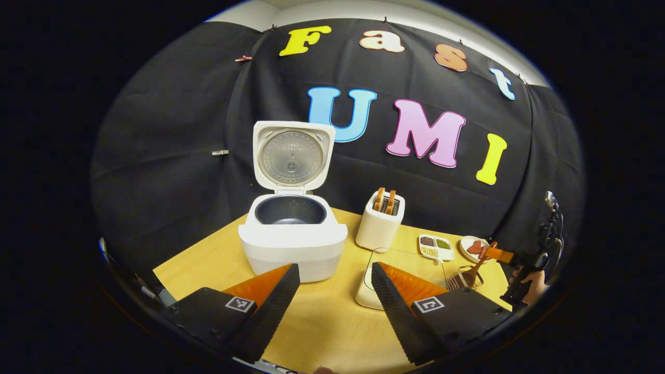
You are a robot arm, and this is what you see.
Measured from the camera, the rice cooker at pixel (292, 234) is 29 cm away.
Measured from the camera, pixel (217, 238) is 44 cm away.
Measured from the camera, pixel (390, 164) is 70 cm away.
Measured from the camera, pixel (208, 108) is 58 cm away.
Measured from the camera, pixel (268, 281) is 11 cm away.
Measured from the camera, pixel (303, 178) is 53 cm away.
